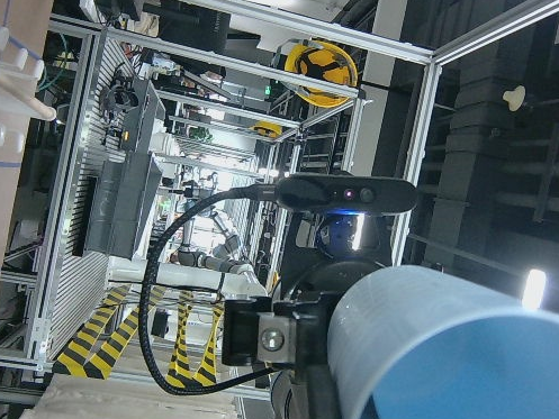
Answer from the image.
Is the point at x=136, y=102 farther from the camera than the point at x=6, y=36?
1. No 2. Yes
2.
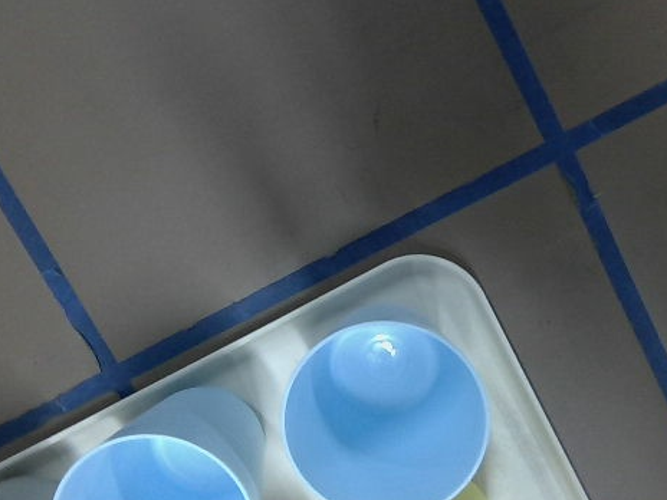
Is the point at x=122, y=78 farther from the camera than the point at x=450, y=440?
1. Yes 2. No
1.
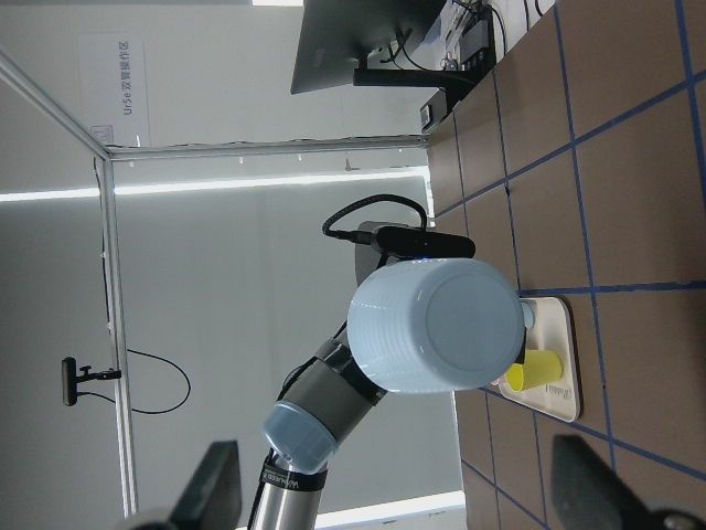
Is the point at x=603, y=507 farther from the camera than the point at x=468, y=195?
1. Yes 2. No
2.
